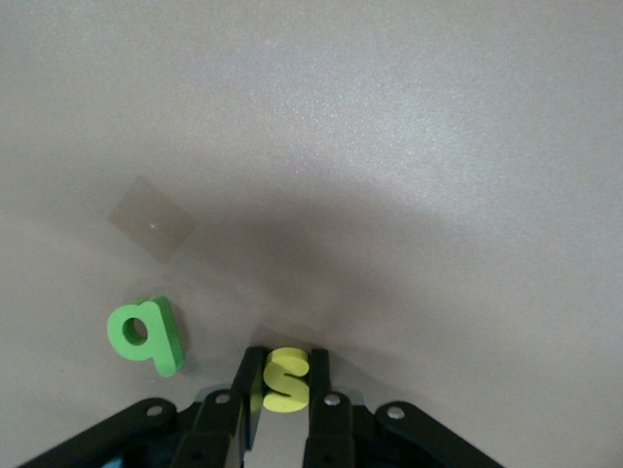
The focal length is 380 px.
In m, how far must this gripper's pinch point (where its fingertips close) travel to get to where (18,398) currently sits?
0.120

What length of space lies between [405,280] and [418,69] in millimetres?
80

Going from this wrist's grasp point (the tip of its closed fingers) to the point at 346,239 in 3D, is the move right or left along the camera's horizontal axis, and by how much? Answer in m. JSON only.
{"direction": "right", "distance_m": 0.023}

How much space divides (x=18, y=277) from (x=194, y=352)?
0.079 metres

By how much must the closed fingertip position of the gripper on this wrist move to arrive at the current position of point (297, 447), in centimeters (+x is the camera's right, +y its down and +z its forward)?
(0.4, 3.3, 0.0)

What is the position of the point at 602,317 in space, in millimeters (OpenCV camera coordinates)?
(116, 33, 150)

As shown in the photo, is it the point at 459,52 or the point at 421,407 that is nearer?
the point at 459,52

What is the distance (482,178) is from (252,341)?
0.112m

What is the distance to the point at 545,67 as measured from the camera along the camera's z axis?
0.136 metres

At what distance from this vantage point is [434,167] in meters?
0.143

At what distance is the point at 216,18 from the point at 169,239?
0.086 meters

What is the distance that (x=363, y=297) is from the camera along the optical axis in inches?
5.98

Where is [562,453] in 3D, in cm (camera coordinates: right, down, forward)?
(10.6, 9.3, 16.0)

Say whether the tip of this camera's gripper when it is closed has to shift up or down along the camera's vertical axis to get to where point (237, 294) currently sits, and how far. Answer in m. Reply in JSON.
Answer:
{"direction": "up", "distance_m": 0.036}

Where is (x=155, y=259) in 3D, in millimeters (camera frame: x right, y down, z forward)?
(-64, 10, 153)

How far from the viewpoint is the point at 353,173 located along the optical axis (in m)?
0.144

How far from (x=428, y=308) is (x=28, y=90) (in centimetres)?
17.8

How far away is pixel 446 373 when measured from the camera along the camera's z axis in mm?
156

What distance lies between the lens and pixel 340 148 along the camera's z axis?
143 mm

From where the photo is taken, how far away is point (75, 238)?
152 millimetres

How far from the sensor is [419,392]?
157 mm

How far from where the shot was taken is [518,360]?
6.05 inches

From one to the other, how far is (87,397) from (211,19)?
16.5 centimetres
